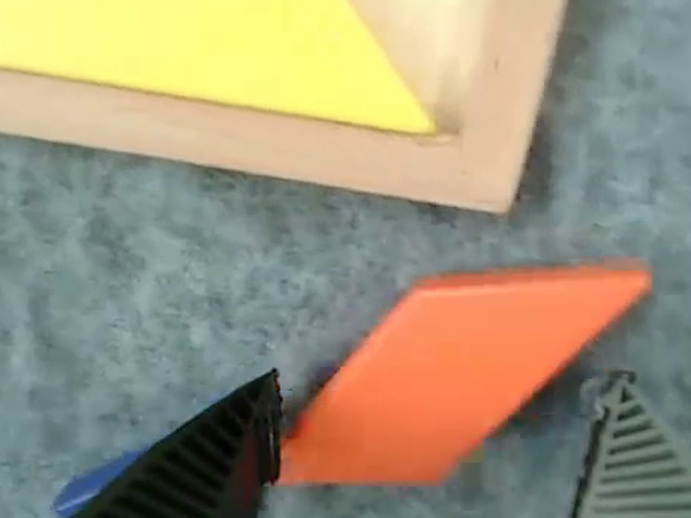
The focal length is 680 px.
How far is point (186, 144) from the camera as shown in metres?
0.10

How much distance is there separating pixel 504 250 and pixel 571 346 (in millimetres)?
19

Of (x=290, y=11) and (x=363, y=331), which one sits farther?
(x=363, y=331)

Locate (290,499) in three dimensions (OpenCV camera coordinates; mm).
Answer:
(-11, 48, 132)

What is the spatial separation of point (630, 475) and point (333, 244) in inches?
2.22

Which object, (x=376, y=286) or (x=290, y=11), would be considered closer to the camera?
(x=290, y=11)

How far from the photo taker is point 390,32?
101mm

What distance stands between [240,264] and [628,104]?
66mm

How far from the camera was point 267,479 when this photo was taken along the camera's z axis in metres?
0.12

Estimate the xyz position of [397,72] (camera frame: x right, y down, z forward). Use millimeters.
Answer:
(8, -27, 102)

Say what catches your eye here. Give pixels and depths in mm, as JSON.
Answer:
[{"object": "orange parallelogram", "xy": [457, 369], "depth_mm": 109}]

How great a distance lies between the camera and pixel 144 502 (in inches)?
3.52

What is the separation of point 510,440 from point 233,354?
5.3 cm

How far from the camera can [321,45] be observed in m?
0.10

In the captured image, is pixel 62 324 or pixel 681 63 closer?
pixel 681 63

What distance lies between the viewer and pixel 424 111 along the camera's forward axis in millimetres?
99

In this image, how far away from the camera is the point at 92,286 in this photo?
0.12 metres

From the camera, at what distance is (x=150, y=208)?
116 mm
